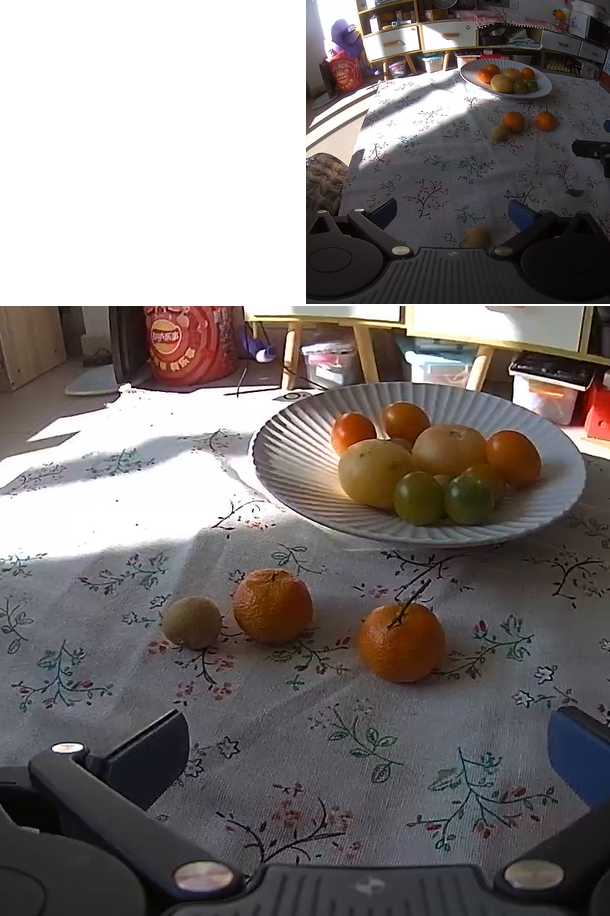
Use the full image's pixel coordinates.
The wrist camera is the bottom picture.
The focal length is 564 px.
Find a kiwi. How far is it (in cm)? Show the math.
Location: (192, 621)
Opposite edges: (192, 596), (192, 649)
Apparent span = 649 - 596 = 53 px
Physical span: about 2.5 cm
Distance = focal length * physical span / apparent span = 564 * 2.5 / 53 = 26.6 cm
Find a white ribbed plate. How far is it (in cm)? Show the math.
Location: (290, 440)
Opposite edges: (250, 459), (588, 474)
Apparent span = sqrt((588 - 250)^2 + (474 - 459)^2) = 338 px
Physical span: about 20.3 cm
Distance = focal length * physical span / apparent span = 564 * 20.3 / 338 = 33.9 cm
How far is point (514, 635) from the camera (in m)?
0.263
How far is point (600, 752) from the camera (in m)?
0.101
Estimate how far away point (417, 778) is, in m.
0.209
